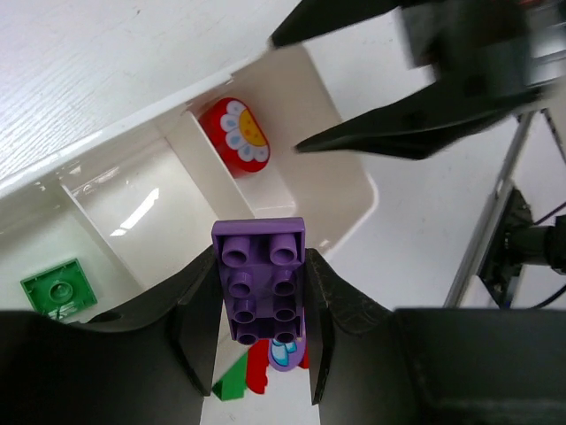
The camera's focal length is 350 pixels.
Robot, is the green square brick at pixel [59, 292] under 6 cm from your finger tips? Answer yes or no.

no

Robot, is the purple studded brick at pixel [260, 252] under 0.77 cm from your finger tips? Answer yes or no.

no

